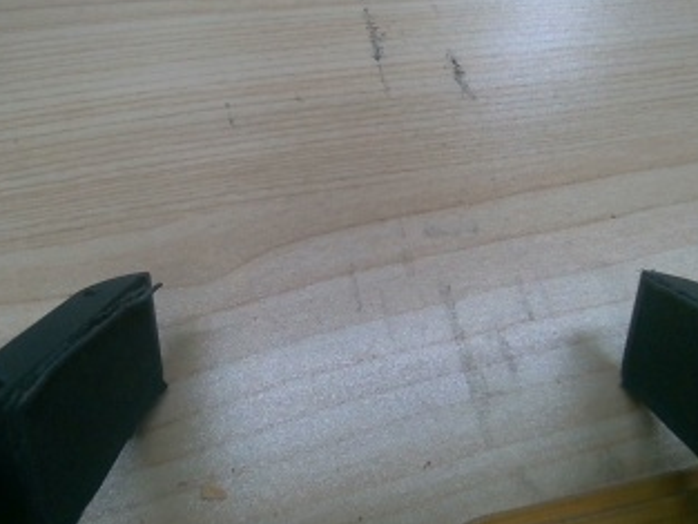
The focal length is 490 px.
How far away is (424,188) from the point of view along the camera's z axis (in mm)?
120

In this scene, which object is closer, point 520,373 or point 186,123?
point 520,373

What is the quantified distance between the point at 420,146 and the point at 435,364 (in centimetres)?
5.7

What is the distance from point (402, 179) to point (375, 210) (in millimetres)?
11

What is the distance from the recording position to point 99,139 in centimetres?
12.6

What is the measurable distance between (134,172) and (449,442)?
0.097 meters

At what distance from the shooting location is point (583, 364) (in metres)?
0.101

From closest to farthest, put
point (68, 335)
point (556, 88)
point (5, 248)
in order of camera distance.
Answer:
point (68, 335)
point (5, 248)
point (556, 88)

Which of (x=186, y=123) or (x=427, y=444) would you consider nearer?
(x=427, y=444)

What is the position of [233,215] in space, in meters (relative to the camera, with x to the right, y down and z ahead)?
(-0.028, -0.011, 0.116)

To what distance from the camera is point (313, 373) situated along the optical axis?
3.90 inches

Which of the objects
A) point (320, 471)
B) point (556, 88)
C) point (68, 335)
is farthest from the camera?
point (556, 88)

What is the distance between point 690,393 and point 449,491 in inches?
1.70

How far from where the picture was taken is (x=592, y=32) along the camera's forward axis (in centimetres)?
14.5

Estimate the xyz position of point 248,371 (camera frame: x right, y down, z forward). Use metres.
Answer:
(-0.021, 0.022, 0.099)

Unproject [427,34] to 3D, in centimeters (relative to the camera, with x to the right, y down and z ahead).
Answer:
(2.3, -6.7, 14.4)

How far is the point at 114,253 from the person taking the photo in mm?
111

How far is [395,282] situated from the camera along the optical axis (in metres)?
0.109

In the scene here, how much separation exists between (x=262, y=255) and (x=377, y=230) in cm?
2.8

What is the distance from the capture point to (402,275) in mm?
109

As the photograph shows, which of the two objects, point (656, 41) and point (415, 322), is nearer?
point (415, 322)

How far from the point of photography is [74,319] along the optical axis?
0.068 m

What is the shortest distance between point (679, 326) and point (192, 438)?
3.43 inches
